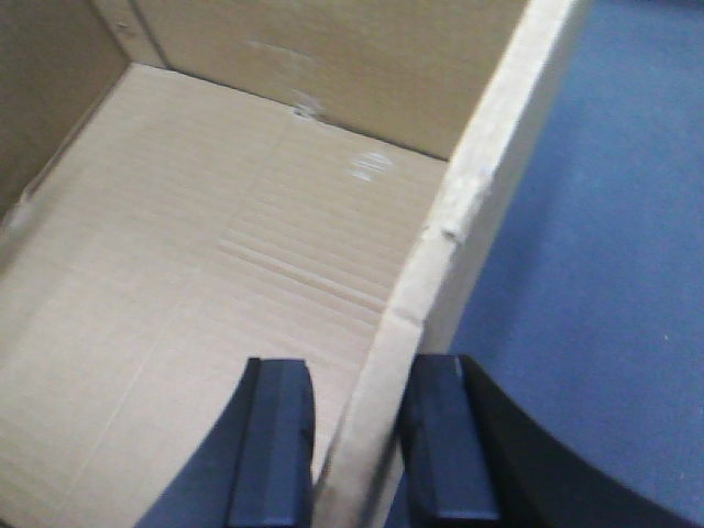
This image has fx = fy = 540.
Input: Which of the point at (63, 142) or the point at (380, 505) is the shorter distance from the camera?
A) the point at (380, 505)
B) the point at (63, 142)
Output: A
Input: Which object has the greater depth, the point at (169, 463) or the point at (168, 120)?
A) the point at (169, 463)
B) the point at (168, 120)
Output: B
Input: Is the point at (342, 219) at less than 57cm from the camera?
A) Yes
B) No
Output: A
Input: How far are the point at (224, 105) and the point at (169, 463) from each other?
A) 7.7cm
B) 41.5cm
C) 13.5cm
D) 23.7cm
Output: D
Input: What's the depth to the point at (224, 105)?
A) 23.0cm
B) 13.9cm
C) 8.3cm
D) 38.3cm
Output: D
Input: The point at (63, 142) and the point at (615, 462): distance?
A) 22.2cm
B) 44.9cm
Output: B
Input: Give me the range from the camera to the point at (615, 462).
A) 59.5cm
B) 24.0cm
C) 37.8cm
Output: C
